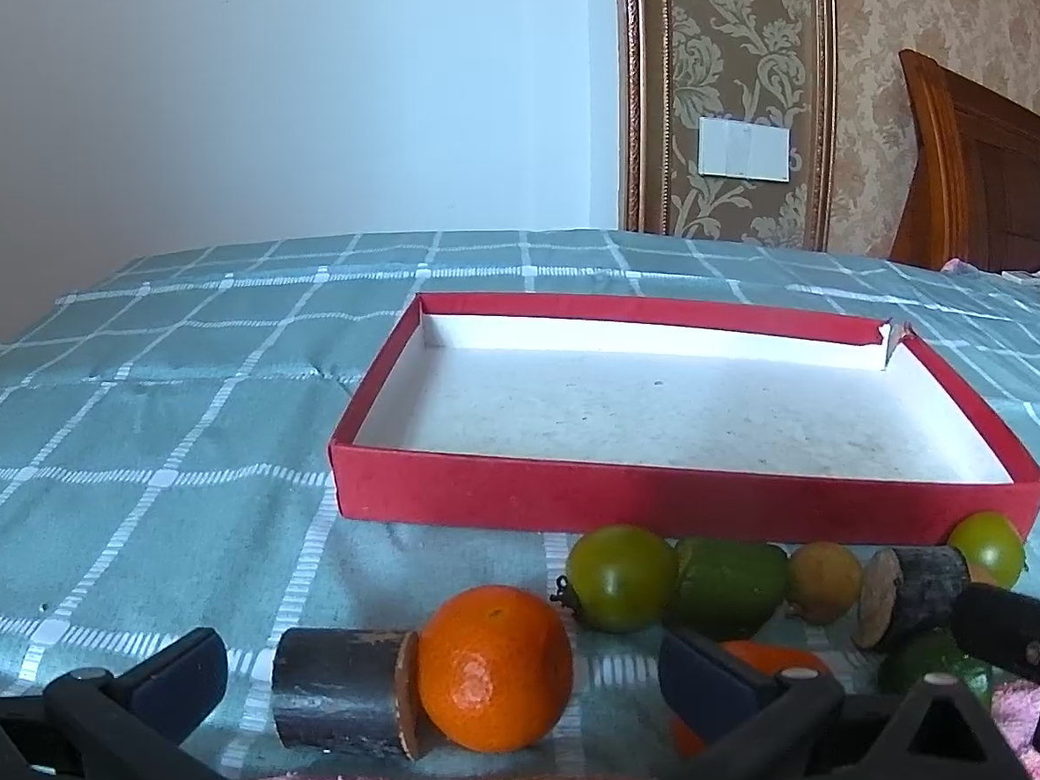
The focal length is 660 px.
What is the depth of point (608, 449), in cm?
29.3
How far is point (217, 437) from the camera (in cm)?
32.3
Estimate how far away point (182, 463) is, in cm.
30.3
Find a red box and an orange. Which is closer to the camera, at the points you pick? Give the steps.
Red box: at (497, 411), depth ≈ 32.9 cm
Orange: at (493, 654), depth ≈ 15.2 cm
Compare the depths: 15.2 < 32.9
Closer to the camera: orange
